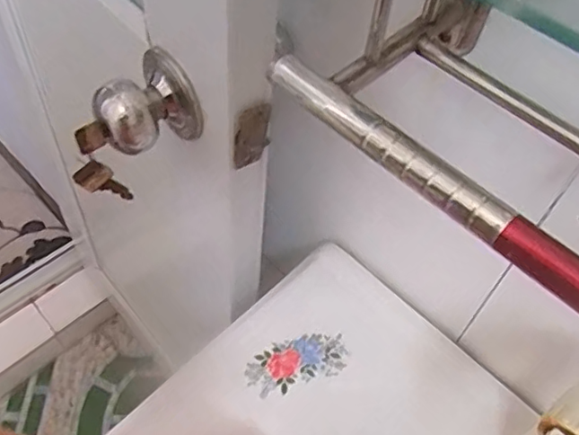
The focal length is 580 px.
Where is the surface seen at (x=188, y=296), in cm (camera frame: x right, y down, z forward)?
(-22.9, 17.9, 131.9)

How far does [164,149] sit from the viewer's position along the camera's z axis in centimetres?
119.4

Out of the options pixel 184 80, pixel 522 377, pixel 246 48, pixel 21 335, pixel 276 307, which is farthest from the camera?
pixel 21 335

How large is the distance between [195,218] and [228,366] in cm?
79.5

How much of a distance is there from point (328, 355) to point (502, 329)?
151mm

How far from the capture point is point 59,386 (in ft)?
4.002

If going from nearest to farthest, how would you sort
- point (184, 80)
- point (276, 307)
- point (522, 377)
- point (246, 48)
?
point (246, 48)
point (184, 80)
point (522, 377)
point (276, 307)

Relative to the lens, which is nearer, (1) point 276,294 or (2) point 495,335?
(2) point 495,335

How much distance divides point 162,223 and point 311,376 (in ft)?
2.677

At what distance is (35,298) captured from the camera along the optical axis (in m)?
1.208

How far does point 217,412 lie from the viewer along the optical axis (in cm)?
49.3

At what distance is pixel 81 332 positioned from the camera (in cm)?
124.5

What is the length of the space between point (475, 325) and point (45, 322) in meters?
0.983

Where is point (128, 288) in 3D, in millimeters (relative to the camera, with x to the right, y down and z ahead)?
(-354, 157, 1274)

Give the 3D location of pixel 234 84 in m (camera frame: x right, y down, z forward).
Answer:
(-0.035, -0.086, 0.373)

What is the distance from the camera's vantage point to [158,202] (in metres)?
1.244

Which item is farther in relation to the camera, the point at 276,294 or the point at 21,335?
the point at 21,335

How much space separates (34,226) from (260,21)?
131.9 cm

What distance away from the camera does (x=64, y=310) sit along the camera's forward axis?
1.224m

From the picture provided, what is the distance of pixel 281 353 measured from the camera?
20.62 inches

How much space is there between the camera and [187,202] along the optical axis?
126.6cm

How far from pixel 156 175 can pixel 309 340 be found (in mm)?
776

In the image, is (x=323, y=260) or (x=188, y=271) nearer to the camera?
(x=323, y=260)
